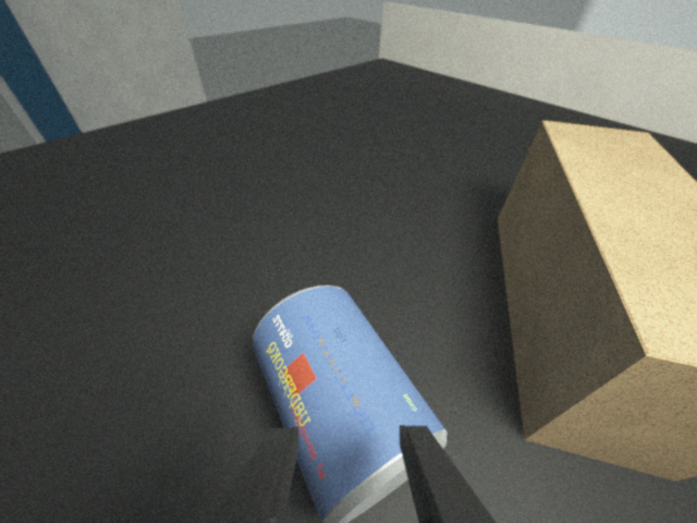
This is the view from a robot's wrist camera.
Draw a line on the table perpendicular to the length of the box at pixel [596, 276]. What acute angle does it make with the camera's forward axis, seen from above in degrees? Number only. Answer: 75
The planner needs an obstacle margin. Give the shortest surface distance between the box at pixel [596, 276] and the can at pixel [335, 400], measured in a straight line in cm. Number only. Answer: 6.4
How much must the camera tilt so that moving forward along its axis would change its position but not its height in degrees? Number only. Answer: 46
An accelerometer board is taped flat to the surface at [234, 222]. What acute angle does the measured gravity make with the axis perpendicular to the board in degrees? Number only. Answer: 0
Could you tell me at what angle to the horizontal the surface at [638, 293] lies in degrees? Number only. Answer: 0
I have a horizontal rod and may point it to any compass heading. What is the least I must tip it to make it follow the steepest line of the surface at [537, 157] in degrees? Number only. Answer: 90
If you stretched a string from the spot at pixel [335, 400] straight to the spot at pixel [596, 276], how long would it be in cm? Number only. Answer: 14.9
